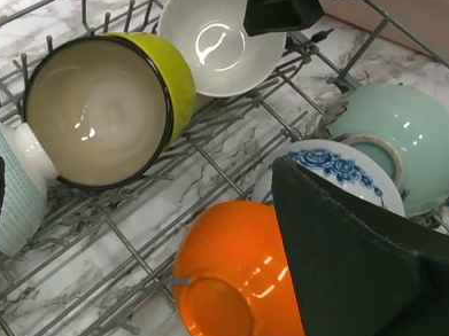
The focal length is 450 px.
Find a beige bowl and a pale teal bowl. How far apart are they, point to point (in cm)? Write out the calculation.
Beige bowl: at (99, 116), depth: about 39.0 cm
Pale teal bowl: at (392, 123), depth: about 35.1 cm
Difference across the image: about 23.4 cm
Depth difference = 39.0 - 35.1 = 3.9 cm
Distance = sqrt(difference across the image^2 + depth difference^2) = sqrt(23.4^2 + 3.9^2) = 23.7 cm
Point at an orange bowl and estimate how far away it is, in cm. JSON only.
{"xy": [237, 301], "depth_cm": 27.3}
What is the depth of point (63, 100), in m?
0.38
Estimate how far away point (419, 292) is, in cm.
6.6
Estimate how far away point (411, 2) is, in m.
0.51
